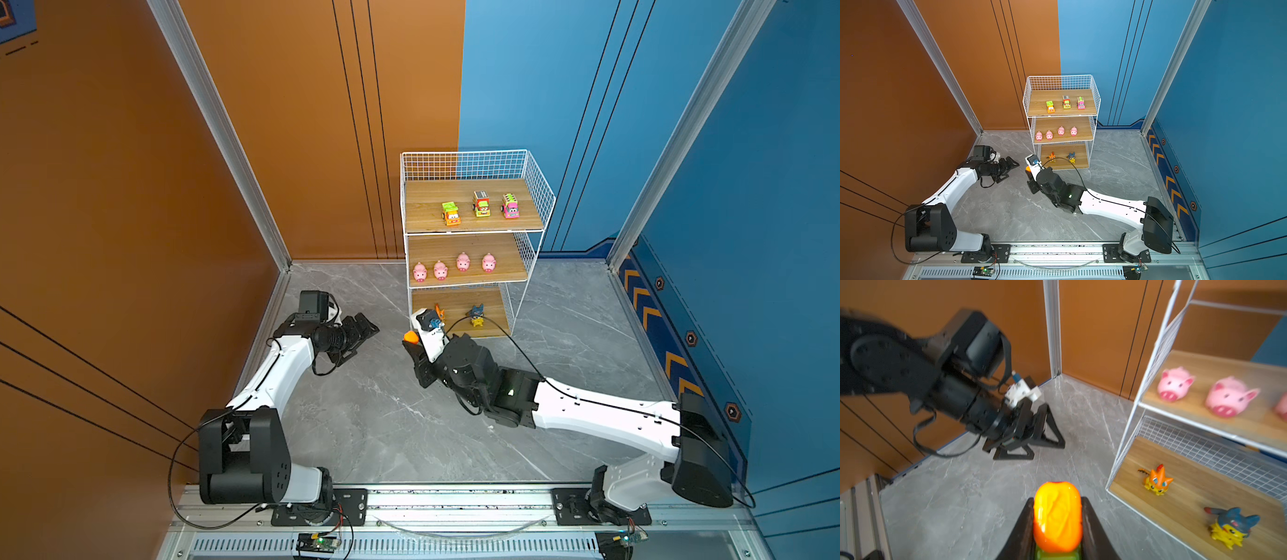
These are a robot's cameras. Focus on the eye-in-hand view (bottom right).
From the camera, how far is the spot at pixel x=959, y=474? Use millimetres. 418 mm.
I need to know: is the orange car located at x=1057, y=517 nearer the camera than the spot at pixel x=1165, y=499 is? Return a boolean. True
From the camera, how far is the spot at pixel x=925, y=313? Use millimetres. 379 mm.
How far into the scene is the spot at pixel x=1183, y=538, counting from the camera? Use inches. 11.3 in.
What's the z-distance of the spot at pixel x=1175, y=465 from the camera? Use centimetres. 38.9 cm.
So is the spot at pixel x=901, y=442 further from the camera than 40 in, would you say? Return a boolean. False
